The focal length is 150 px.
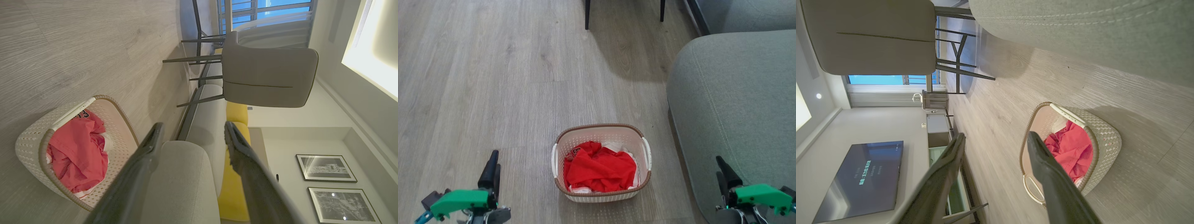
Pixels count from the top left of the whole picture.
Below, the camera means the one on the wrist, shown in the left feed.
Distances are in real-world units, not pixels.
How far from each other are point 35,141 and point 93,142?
0.203m

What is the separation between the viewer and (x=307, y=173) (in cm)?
219.2

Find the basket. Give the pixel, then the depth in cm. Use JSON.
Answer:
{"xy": [31, 140], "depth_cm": 26.8}

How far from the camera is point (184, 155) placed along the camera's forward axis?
0.703m

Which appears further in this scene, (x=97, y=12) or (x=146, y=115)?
(x=146, y=115)

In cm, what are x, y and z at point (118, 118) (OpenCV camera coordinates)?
(-24.6, 3.5, 46.8)

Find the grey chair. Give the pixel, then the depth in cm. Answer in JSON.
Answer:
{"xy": [267, 74], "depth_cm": 93.2}

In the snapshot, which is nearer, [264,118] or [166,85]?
[166,85]

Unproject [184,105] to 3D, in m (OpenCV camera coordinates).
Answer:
(-0.112, -0.012, 1.266)

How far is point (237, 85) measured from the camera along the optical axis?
1.053 metres

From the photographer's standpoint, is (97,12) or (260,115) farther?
(260,115)

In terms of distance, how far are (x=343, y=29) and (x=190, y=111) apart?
337.3cm

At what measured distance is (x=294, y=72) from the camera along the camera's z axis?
866mm

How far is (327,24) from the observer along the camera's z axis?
2932 mm

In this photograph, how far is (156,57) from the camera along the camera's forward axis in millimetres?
954

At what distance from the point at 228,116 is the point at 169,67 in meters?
1.387

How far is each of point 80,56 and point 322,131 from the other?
126.61 inches

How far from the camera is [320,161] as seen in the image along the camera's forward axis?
7.521 ft

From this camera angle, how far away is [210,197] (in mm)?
709
